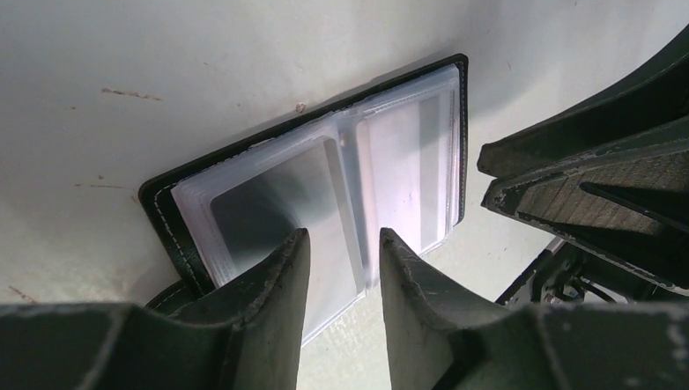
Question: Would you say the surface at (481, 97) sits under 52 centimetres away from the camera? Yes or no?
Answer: Yes

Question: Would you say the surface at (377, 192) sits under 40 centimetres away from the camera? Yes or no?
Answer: Yes

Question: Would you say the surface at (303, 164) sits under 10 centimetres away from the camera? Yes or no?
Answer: No

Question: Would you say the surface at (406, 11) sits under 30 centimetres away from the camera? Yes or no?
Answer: Yes

